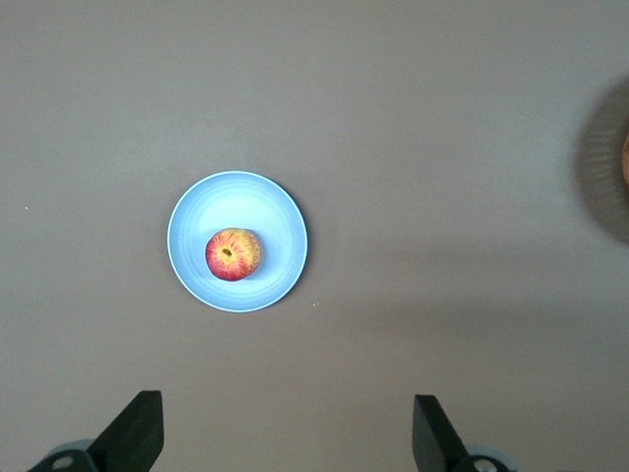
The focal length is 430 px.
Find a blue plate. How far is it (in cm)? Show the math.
Position in the image: (232, 198)
Edges: (167, 242), (307, 242)
Apparent span = 307 - 167 = 140 px
Real span ≈ 19.9 cm
Distance from the camera = focal length * real span / apparent span = 430 * 19.9 / 140 = 61.1 cm
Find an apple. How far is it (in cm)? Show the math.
Position in the image: (232, 250)
Edges: (206, 254), (261, 254)
Apparent span = 261 - 206 = 55 px
Real span ≈ 7.3 cm
Distance from the camera = focal length * real span / apparent span = 430 * 7.3 / 55 = 57.1 cm
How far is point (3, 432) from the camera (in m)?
0.69
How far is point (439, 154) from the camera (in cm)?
59.1
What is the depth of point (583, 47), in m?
0.56
